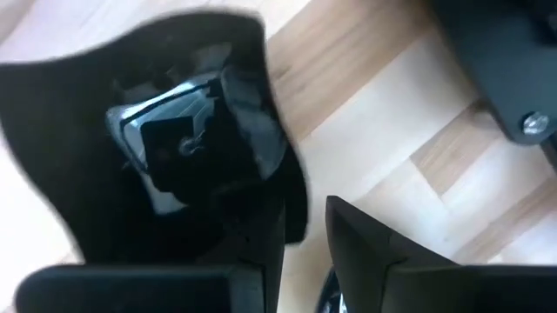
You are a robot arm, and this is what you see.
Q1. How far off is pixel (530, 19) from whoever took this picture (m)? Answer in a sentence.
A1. The depth at pixel (530, 19) is 0.102 metres.

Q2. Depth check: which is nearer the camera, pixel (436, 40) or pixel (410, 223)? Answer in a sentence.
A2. Between pixel (436, 40) and pixel (410, 223), the one that comes first in depth is pixel (436, 40).

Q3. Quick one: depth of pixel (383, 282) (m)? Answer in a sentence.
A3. From the lens, pixel (383, 282) is about 0.061 metres away.

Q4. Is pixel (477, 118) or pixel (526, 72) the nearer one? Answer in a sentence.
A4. Of the two, pixel (477, 118) and pixel (526, 72), the one nearest the camera is pixel (526, 72).

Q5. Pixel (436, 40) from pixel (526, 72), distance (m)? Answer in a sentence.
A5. The segment joining pixel (436, 40) and pixel (526, 72) has a length of 0.036 metres.

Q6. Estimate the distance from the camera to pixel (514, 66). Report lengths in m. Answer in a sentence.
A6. In this image, the depth of pixel (514, 66) is roughly 0.109 metres.

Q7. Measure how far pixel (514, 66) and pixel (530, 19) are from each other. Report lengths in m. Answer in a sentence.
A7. The segment joining pixel (514, 66) and pixel (530, 19) has a length of 0.016 metres.

